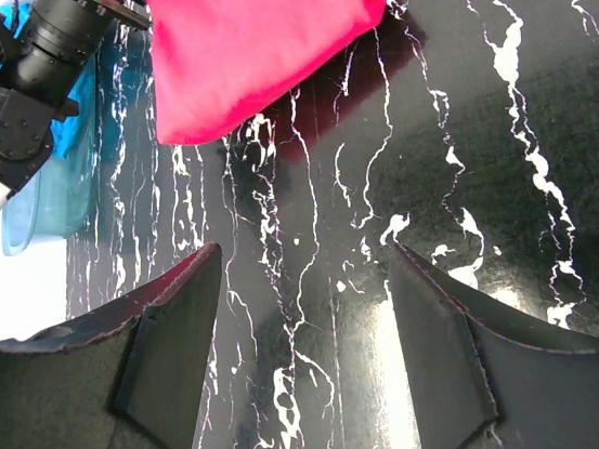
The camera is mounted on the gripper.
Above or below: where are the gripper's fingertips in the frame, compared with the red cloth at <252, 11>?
Below
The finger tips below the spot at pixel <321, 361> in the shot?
No
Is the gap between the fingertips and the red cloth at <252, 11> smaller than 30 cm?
Yes
